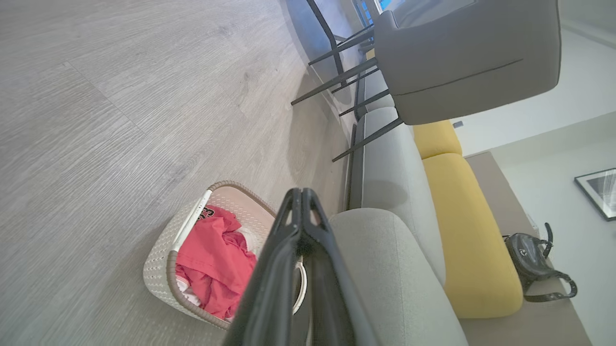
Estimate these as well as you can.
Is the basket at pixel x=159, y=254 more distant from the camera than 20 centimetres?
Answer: yep
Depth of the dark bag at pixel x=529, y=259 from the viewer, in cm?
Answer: 132.8 centimetres
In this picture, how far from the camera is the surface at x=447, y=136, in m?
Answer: 2.050 metres
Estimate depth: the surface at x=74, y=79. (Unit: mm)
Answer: 421 millimetres
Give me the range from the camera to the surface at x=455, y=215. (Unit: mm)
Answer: 1564 millimetres
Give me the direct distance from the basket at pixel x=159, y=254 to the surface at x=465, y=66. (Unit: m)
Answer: 1.028 metres
